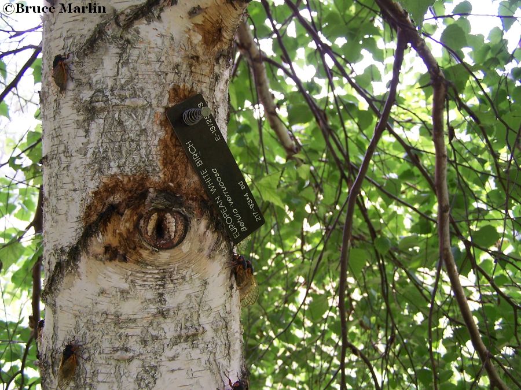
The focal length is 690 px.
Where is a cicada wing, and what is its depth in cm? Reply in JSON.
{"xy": [249, 290], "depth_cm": 48.2}
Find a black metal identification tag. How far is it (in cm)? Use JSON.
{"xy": [216, 169], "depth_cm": 45.4}
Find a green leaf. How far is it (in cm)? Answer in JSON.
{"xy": [271, 189], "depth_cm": 75.0}
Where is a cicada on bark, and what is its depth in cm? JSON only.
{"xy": [245, 280], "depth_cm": 46.7}
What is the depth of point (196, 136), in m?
0.45
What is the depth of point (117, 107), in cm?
43.1
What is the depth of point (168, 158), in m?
0.44
